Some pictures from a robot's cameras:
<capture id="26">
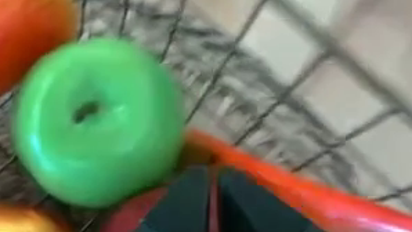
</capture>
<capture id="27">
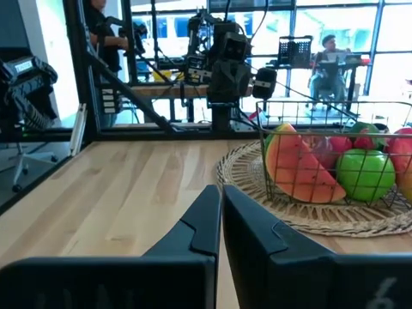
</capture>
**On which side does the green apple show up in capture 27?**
Right

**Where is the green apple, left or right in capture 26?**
Left

